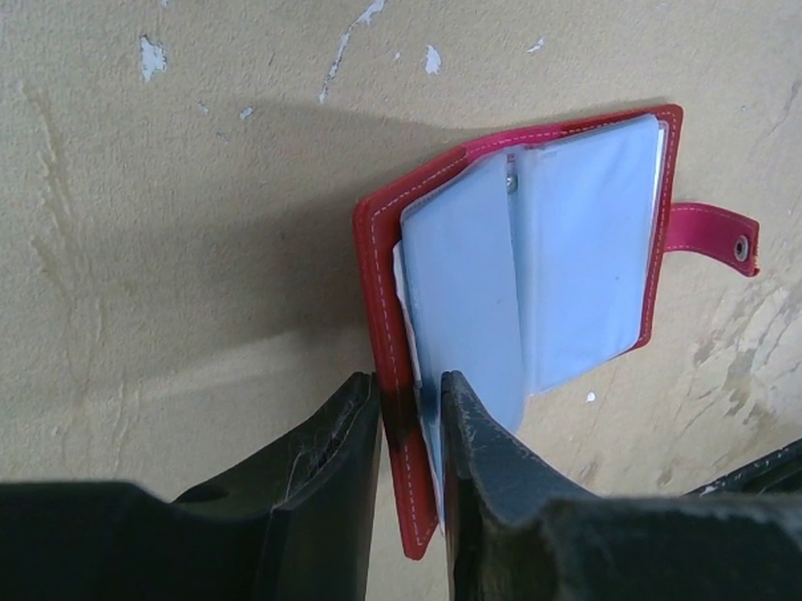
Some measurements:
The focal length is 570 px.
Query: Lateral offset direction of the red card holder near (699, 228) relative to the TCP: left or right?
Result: Right
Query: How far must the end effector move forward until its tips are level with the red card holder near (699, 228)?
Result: 9.1 centimeters
